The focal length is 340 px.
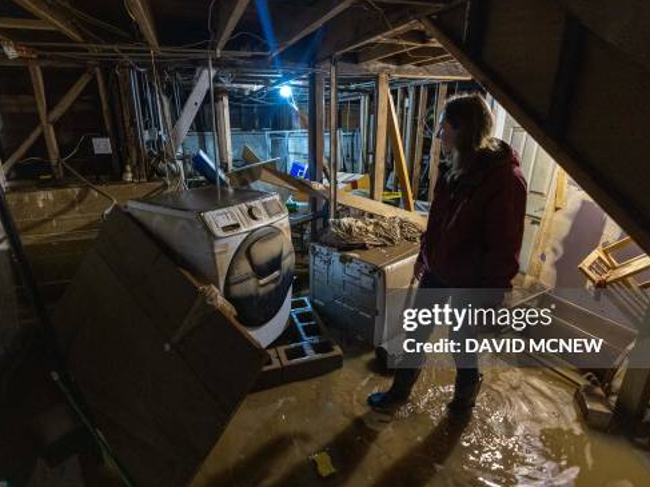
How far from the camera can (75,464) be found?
65.4 inches

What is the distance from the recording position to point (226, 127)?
198 inches

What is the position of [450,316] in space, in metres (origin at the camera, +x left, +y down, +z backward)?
(-0.71, 0.41, -1.96)

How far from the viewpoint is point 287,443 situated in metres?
1.84

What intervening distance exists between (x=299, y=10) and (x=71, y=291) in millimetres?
2201

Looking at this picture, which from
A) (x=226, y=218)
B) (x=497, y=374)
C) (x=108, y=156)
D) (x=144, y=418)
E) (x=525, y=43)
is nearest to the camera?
(x=525, y=43)

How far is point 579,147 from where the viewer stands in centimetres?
108

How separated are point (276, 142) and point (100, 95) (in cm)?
576

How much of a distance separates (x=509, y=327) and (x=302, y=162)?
245 inches

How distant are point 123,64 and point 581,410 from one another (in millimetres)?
4135

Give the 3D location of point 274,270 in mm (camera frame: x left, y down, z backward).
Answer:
(318, 164, -2095)

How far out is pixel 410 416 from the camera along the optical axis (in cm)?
201

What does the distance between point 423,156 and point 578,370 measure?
4.90 metres

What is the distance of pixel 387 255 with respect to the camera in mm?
2488

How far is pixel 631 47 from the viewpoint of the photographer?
84 centimetres

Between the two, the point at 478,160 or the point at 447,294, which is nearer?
the point at 478,160

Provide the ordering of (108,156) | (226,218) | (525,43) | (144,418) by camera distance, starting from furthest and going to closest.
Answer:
(108,156) > (226,218) > (144,418) > (525,43)

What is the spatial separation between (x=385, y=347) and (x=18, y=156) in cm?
338

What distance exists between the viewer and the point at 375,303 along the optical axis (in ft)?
7.99

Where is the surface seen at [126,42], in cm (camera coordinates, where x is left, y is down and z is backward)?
(140, -142, -231)

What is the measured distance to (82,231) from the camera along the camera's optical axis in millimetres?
2898

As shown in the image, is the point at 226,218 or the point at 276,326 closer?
the point at 226,218
